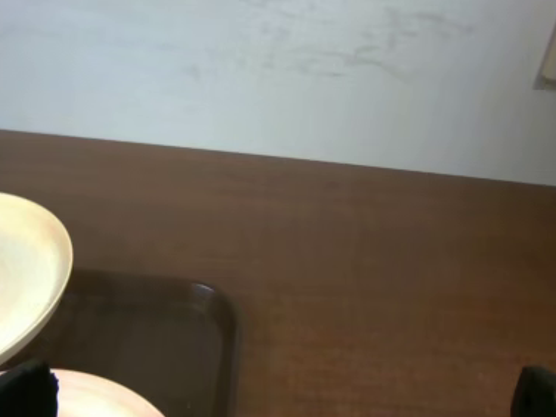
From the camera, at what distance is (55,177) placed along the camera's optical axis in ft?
1.699

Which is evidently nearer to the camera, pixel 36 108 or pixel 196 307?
pixel 196 307

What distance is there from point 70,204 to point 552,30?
0.569 m

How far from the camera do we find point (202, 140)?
0.620 meters

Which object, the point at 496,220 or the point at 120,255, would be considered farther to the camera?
the point at 496,220

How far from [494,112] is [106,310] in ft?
1.684

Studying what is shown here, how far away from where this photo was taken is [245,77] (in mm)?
579

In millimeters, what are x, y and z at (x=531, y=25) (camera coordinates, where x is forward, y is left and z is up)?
(551, -295, 212)

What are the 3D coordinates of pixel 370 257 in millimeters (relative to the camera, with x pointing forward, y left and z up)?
(450, -87, -46)

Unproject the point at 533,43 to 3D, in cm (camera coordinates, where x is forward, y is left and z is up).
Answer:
(56.0, -30.2, 19.5)

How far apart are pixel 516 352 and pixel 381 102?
1.130 feet

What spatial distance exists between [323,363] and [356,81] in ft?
1.214

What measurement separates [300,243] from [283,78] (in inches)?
8.96

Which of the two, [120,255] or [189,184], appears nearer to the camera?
[120,255]

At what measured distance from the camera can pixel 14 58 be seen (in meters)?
0.564

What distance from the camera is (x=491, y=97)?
1.950ft

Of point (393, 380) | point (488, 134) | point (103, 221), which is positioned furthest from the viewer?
point (488, 134)

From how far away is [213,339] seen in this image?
1.095 ft

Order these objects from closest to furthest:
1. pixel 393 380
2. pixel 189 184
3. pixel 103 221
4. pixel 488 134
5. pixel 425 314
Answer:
pixel 393 380, pixel 425 314, pixel 103 221, pixel 189 184, pixel 488 134

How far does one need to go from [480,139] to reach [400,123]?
0.361 ft

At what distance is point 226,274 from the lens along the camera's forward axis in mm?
402

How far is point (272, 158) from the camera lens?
62.9 centimetres

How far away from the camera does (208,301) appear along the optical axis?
35.7 centimetres
